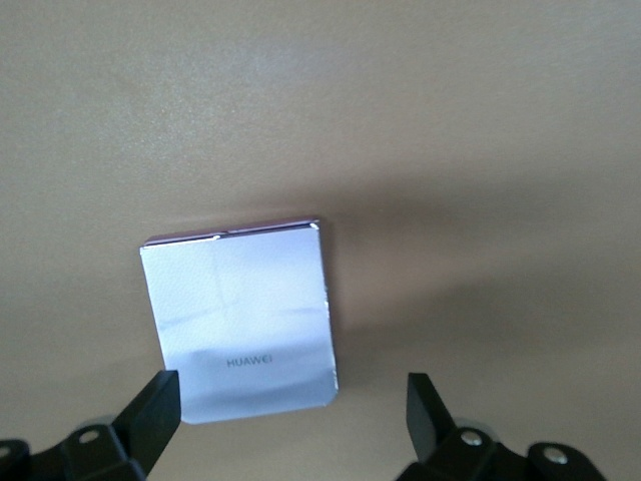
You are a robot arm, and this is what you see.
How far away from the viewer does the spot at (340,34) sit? Roughly 160 mm
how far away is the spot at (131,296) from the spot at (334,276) Roughly 94 mm
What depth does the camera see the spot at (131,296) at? Roughly 179 mm
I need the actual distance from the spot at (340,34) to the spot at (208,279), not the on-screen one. Roughly 115 mm
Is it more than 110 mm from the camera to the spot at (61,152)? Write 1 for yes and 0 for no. 1
